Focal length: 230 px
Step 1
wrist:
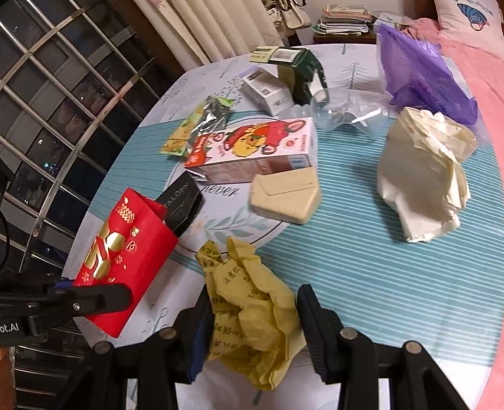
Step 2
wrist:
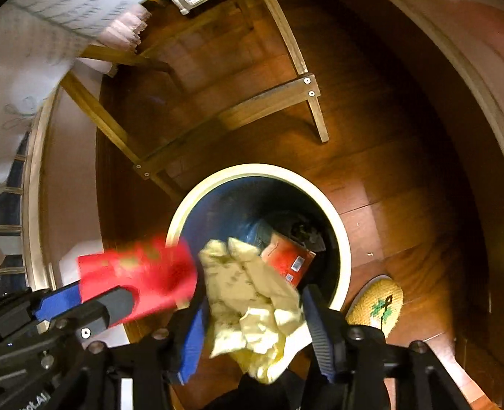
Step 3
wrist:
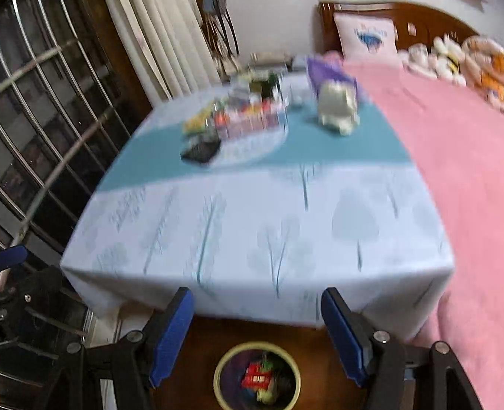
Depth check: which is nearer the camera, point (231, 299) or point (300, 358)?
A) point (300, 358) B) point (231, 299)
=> B) point (231, 299)
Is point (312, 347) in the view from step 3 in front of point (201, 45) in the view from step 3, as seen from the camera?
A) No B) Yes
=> B) Yes
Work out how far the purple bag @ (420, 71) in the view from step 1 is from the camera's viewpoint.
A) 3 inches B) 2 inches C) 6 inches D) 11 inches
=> C) 6 inches
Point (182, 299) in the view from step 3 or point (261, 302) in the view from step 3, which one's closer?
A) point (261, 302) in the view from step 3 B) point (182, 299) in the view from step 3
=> B) point (182, 299) in the view from step 3
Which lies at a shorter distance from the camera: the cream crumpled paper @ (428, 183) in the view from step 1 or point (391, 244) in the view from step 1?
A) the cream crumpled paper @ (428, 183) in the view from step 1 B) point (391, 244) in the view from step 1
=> A) the cream crumpled paper @ (428, 183) in the view from step 1
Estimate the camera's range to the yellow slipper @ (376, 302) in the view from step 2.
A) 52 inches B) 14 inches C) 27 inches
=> B) 14 inches
